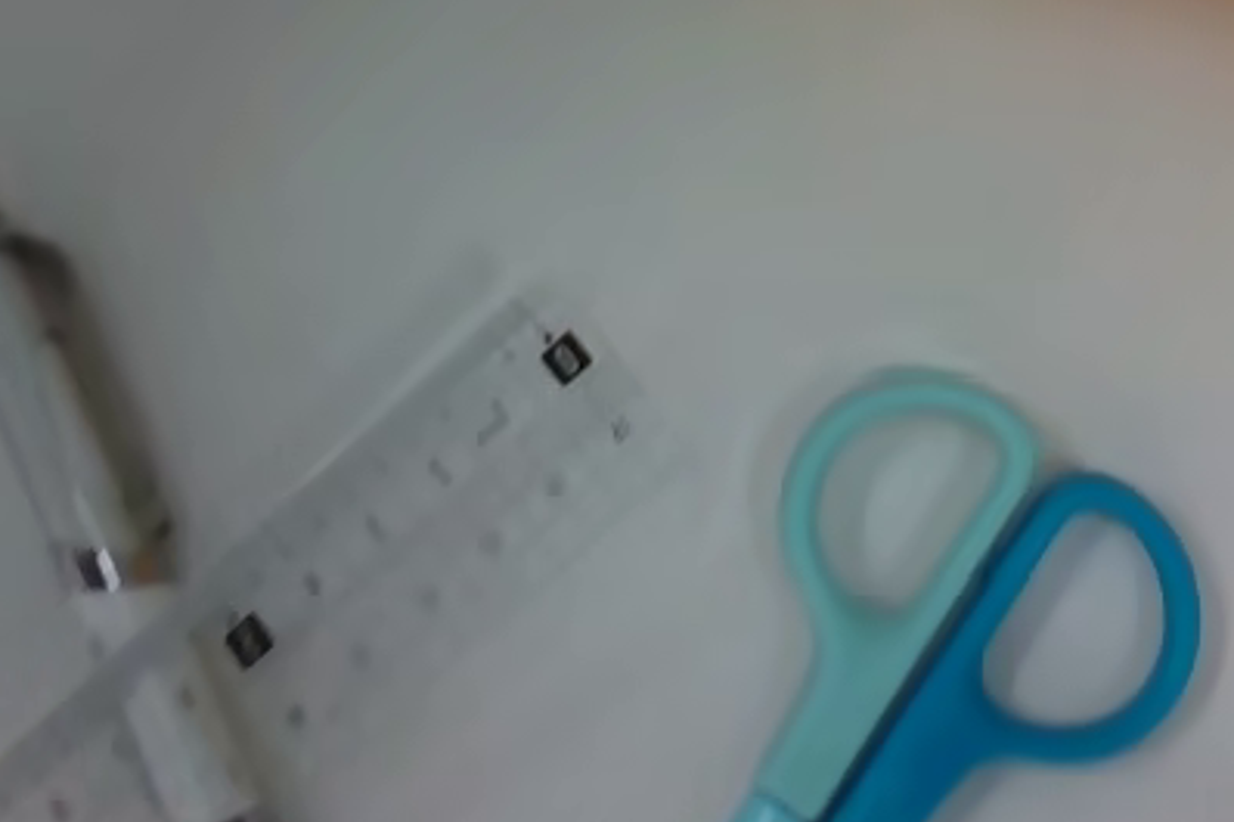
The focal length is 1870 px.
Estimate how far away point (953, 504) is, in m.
0.231
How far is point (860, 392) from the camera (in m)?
0.232
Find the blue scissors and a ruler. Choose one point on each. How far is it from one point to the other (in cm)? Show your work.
Blue scissors: pixel (894, 718), depth ≈ 22.0 cm
Ruler: pixel (432, 525), depth ≈ 22.2 cm
Difference across the image ≈ 5.9 cm
Depth difference = 22.2 - 22.0 = 0.2 cm
Distance = √(difference across the image² + depth difference²) = √(5.9² + 0.2²) = 5.9 cm
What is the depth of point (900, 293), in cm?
23.8
